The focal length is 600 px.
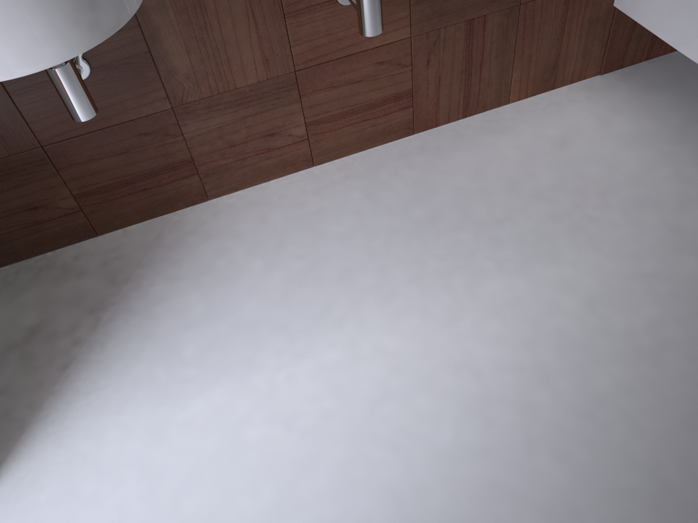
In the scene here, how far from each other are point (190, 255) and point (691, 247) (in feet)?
4.06

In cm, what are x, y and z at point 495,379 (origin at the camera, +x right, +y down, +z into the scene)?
(31, 25, 127)

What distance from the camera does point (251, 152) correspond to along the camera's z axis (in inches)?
64.8

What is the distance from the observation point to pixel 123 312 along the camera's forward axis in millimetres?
1489

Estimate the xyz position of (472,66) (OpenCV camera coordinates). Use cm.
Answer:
(35, -55, 170)

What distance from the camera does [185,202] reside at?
1.69 metres

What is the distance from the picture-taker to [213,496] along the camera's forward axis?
117 centimetres

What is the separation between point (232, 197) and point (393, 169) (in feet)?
1.52

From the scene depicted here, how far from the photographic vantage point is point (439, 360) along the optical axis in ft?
4.30

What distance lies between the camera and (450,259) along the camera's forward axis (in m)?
1.49

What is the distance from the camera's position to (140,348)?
1417mm

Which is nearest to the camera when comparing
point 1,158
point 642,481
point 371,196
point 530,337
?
point 642,481

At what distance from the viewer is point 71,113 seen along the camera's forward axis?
1.21 m

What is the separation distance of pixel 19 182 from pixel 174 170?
37cm

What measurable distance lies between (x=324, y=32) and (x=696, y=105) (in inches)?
43.8

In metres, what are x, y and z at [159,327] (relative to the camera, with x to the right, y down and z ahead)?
(-0.45, 0.16, 1.45)

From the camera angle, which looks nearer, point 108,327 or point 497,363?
point 497,363

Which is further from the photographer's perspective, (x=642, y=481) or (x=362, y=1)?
(x=362, y=1)

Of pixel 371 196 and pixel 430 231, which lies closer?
pixel 430 231

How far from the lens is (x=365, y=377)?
1.30 meters

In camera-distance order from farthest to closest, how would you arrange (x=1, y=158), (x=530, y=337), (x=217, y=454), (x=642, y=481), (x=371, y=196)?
(x=371, y=196), (x=1, y=158), (x=530, y=337), (x=217, y=454), (x=642, y=481)

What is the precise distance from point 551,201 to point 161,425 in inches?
43.0

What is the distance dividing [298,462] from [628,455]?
0.63m
